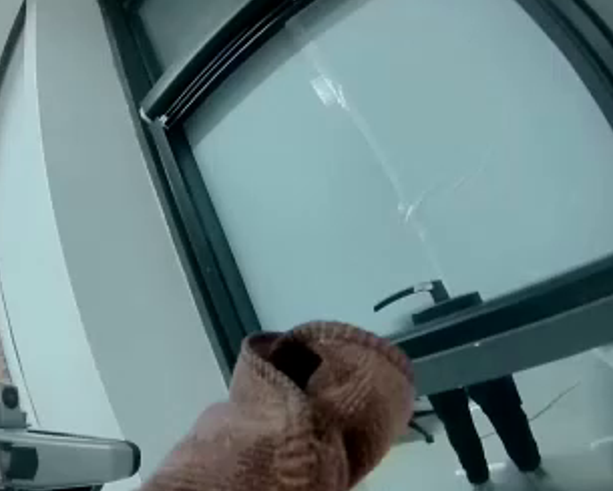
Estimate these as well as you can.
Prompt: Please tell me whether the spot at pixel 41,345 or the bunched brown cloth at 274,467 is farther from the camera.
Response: That would be the spot at pixel 41,345.

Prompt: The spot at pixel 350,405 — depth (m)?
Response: Looks like 0.067 m.

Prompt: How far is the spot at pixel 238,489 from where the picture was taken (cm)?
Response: Somewhere near 4.9 cm.

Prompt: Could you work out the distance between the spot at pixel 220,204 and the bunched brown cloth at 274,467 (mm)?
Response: approx 776 mm

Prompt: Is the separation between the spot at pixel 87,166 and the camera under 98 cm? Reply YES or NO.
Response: YES

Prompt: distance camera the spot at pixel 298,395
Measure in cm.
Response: Estimated at 6.7 cm.

